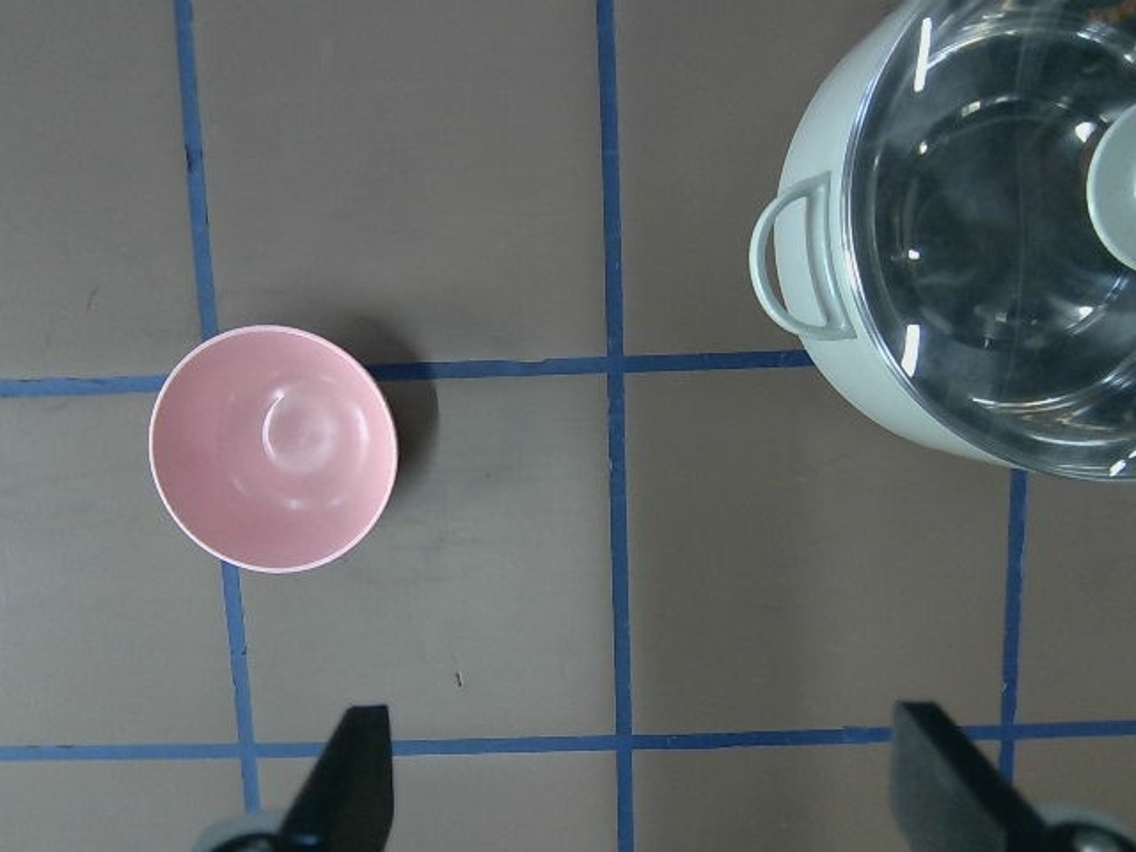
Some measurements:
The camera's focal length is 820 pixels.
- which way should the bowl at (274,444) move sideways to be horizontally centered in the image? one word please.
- Right
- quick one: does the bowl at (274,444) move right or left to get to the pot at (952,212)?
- Right
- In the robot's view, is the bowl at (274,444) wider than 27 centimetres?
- No
